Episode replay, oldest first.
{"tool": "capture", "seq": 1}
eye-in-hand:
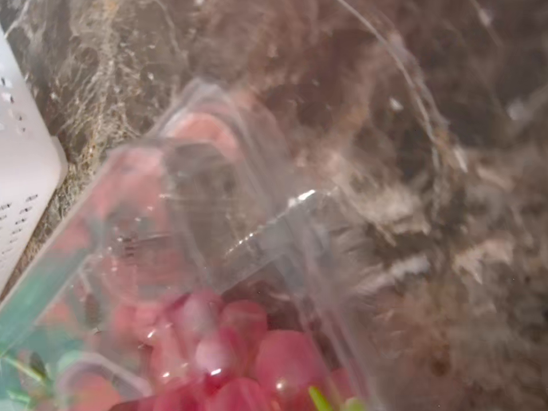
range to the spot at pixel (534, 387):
96 millimeters
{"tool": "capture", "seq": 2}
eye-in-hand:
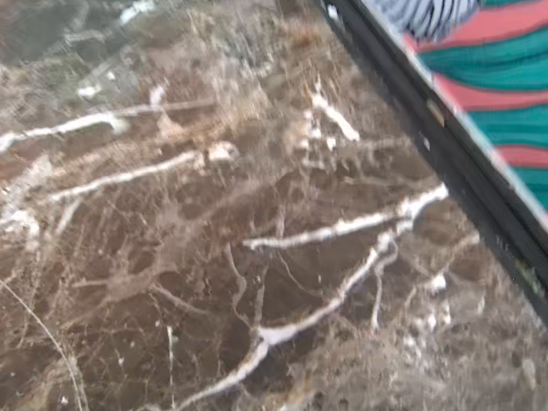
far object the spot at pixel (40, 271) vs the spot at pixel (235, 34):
The spot at pixel (235, 34)
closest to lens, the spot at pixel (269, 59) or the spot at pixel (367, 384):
The spot at pixel (367, 384)
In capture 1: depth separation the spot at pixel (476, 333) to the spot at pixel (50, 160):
99 millimeters
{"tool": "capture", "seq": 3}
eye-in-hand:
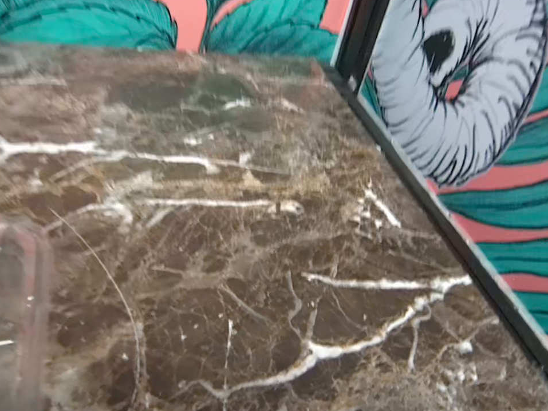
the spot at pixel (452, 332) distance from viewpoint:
224 millimeters
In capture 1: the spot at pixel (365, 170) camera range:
119 millimeters
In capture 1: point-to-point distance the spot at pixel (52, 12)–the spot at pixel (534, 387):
259 millimeters
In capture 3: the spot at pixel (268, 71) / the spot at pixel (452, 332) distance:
293 millimeters
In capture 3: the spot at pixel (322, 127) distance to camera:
359 millimeters
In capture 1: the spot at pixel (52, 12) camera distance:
213 millimeters
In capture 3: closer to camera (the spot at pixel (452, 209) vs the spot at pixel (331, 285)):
The spot at pixel (331, 285)
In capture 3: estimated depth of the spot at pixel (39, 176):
247 millimeters
